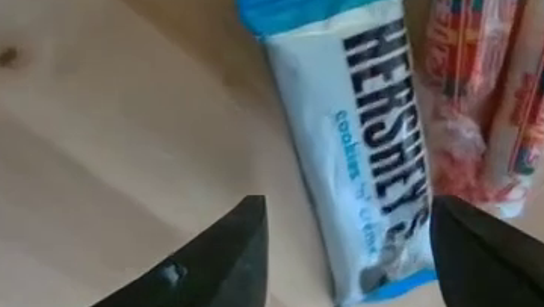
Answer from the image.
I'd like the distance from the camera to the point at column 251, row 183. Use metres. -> Approximately 0.114 m
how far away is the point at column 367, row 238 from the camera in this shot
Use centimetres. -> Approximately 11.3 cm
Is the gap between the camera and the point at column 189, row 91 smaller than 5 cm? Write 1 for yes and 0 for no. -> 0
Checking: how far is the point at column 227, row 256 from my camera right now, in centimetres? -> Approximately 7.7 cm
